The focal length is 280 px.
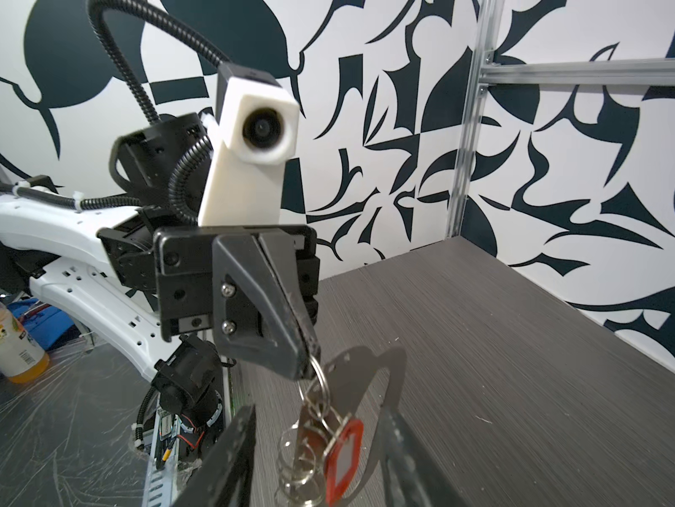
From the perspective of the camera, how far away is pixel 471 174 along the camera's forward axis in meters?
0.846

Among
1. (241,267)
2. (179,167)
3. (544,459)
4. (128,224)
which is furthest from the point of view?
(544,459)

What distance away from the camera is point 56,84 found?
443mm

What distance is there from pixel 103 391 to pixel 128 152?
537mm

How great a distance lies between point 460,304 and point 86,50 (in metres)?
0.838

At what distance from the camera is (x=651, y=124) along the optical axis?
1.632 ft

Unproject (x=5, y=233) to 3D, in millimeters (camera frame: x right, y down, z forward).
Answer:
(-380, -21, 297)

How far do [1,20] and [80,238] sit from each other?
1.358 ft

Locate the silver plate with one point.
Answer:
(308, 423)

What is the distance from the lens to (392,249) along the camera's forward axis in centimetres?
90.4

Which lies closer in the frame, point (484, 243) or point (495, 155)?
point (495, 155)

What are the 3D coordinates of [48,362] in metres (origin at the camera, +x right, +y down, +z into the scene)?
(-0.616, 0.218, 0.556)

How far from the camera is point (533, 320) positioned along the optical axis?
615mm

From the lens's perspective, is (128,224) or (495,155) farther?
(495,155)

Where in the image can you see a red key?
[344,456]

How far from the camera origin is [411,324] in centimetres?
61.6

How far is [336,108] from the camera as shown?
0.646 metres

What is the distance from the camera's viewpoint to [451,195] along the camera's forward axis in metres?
0.895

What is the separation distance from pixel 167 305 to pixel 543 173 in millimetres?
776

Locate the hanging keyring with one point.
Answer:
(317, 461)
